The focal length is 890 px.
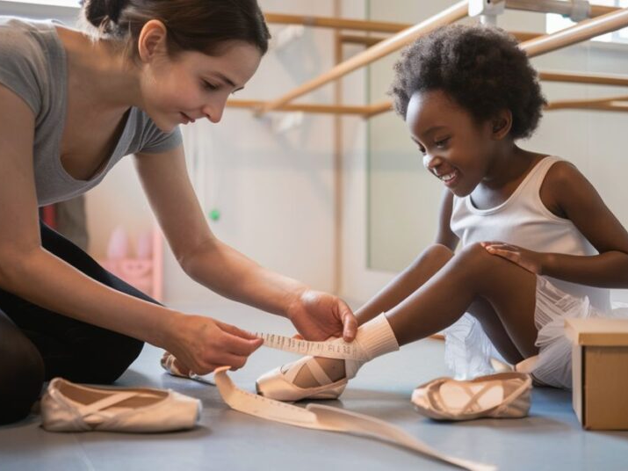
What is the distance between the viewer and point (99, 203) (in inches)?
133

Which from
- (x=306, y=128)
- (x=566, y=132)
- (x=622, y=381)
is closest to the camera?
(x=622, y=381)

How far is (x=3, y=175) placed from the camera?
1.12m

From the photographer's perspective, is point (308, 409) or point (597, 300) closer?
point (308, 409)

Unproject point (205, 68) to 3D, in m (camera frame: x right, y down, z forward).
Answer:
(-0.14, -0.22, 1.16)

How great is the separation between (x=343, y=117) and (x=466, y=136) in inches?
90.5

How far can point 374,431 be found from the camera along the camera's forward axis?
3.54ft

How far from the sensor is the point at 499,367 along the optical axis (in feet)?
4.80

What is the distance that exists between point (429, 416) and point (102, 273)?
2.15 ft

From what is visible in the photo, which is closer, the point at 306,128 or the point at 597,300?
the point at 597,300

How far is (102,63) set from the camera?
126cm

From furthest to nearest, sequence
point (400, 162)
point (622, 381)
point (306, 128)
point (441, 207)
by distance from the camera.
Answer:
point (306, 128) → point (400, 162) → point (441, 207) → point (622, 381)

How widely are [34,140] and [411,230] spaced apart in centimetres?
191

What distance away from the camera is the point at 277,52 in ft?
11.8

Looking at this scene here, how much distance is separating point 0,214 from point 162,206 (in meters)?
0.38

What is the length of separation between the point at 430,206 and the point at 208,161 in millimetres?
1078

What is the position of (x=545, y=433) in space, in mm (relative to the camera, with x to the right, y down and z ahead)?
(287, 246, 1089)

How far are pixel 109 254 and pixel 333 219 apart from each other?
37.6 inches

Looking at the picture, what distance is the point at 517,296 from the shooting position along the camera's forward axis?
1300mm

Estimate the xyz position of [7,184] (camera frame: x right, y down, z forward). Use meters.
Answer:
(-0.38, -0.06, 1.12)

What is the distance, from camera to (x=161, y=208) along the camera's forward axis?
1477mm

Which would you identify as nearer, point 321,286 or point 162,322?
point 162,322

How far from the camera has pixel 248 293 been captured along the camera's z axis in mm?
1411
